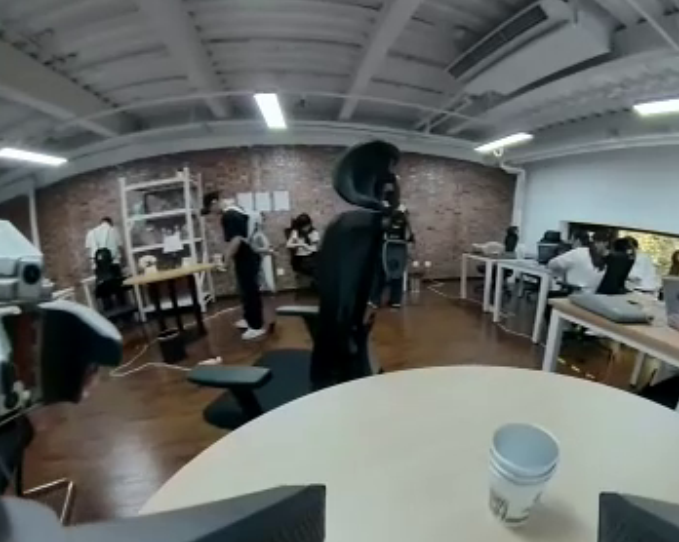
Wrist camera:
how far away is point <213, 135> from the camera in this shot ~15.7 ft
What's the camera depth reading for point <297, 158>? ~16.9 ft
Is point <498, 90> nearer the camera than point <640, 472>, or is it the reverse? point <640, 472>
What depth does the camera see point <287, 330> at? ~11.3 ft
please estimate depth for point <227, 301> ~16.9 ft
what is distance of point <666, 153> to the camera ~7.4 ft
